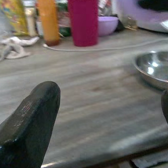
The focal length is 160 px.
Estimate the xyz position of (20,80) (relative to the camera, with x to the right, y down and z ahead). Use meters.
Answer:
(-0.124, -0.007, 0.321)

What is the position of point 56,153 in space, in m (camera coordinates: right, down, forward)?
(-0.028, 0.072, 0.165)

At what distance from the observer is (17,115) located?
66mm

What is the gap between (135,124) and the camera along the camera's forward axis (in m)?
0.188

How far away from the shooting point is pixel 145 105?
0.217 meters

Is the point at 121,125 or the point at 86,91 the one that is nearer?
the point at 121,125

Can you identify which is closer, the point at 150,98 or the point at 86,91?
the point at 150,98

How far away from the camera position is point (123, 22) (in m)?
0.749

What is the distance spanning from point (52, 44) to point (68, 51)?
89mm

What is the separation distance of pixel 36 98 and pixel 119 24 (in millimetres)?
689

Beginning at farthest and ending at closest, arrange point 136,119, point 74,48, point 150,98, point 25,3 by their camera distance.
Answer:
point 25,3
point 74,48
point 150,98
point 136,119

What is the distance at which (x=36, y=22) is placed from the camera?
0.617m

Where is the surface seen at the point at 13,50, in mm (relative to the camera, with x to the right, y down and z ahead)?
(-199, -95, 465)

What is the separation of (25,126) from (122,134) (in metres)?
0.140

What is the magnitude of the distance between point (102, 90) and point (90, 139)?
0.103 metres

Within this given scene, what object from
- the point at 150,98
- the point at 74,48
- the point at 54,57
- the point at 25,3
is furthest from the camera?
the point at 25,3

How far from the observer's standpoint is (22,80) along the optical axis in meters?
0.320

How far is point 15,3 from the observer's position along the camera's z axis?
24.05 inches

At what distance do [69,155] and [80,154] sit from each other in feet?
0.036

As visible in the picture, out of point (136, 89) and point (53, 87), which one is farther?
point (136, 89)

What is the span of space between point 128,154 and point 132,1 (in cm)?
18.1

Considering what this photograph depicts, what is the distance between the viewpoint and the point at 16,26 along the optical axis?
640mm

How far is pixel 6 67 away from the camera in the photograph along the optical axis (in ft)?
1.273
